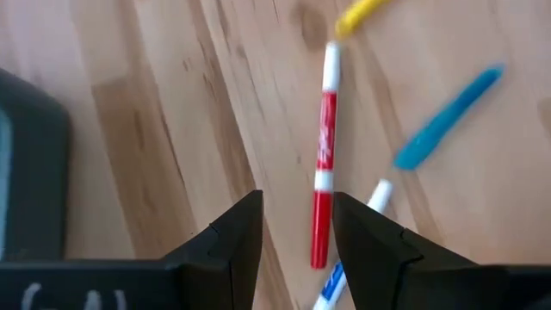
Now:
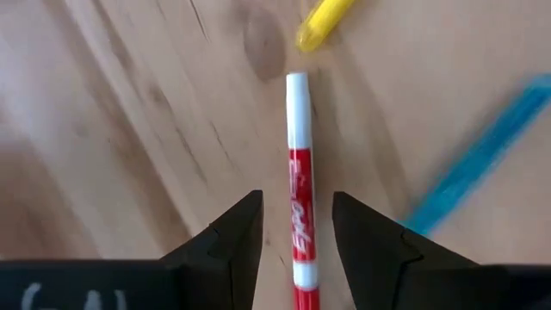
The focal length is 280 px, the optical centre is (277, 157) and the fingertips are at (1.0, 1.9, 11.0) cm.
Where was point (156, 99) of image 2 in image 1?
[239, 55]
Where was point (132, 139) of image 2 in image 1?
[218, 77]
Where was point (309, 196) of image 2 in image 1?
[333, 122]
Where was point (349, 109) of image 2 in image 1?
[364, 75]
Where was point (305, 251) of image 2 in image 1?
[325, 161]
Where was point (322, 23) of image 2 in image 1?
[353, 17]
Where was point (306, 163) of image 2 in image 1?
[333, 100]
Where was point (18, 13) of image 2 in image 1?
out of view
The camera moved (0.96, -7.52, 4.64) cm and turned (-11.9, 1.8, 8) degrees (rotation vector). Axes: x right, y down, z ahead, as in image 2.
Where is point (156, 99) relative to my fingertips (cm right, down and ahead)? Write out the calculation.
Match in image 1: (239, 55)
Lens distortion: small
With the camera's turn undone = (239, 55) rotated by (11.9, -1.8, -8) degrees = (206, -10)
Parallax in y = -10 - 99 = -109 px
Pixels from centre = -10 - 157 = -167 px
Depth = (focal length * move down - pixels from centre * move ahead) / parallax = (280 * (-7.52) - (-167) * 4.64) / (-109) = (-2105.6 - (-774.88)) / (-109) = -1330.72 / (-109) = 12.2 cm
Right of the camera = (x - centre x) * depth / focal length = (156 - 277) * 12.2 / 280 = -5.3 cm
Down from the camera = (y - centre y) * depth / focal length = (99 - 157) * 12.2 / 280 = -2.5 cm
From the fingertips = (right, down, depth) - fingertips = (-5.3, -2.5, 12.2) - (1.0, 1.9, 11.0) = (-6.3, -4.4, 1.2) cm
Between the fingers? no
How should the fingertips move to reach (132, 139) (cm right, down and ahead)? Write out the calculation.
Match in image 1: (218, 77)
Lens distortion: small
With the camera's turn undone = (218, 77) rotated by (11.9, -1.8, -8) degrees = (187, 19)
Parallax in y = 19 - 139 = -120 px
Pixels from centre = 19 - 157 = -138 px
Depth = (focal length * move down - pixels from centre * move ahead) / parallax = (280 * (-7.52) - (-138) * 4.64) / (-120) = (-2105.6 - (-640.32)) / (-120) = -1465.28 / (-120) = 12.2 cm
Right of the camera = (x - centre x) * depth / focal length = (132 - 277) * 12.2 / 280 = -6.3 cm
Down from the camera = (y - centre y) * depth / focal length = (139 - 157) * 12.2 / 280 = -0.8 cm
From the fingertips = (right, down, depth) - fingertips = (-6.3, -0.8, 12.2) - (1.0, 1.9, 11.0) = (-7.3, -2.7, 1.2) cm
Between the fingers? no
